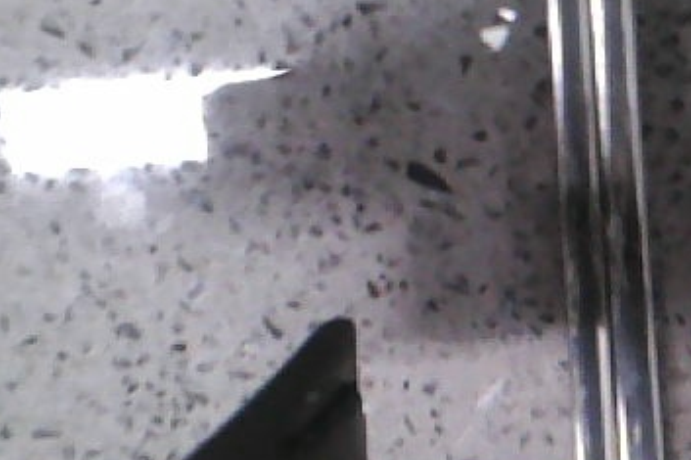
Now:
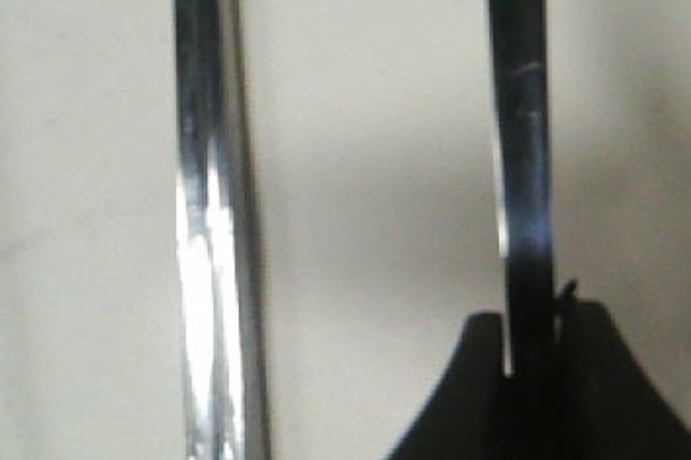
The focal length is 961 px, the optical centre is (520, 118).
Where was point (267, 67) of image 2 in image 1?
out of view
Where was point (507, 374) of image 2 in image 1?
on the gripper
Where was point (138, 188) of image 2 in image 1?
out of view
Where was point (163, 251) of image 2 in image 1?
out of view
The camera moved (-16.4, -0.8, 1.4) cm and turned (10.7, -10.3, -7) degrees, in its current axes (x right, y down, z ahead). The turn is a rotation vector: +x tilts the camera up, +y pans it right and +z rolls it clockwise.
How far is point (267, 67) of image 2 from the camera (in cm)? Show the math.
In image 1: out of view, so can't triangulate
Depth ~ 15.4 cm
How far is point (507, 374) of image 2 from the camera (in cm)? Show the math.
In image 1: it moves with the camera, so can't triangulate
Depth ~ 9.7 cm
